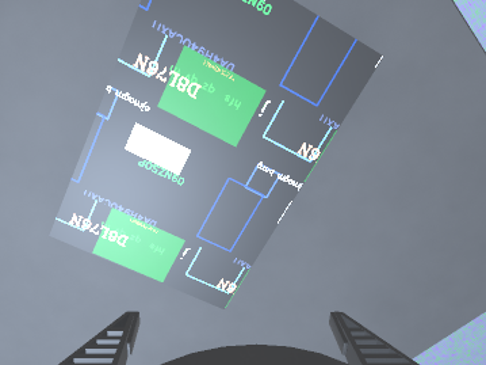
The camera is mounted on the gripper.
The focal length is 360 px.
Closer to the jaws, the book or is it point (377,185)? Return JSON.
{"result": "book"}

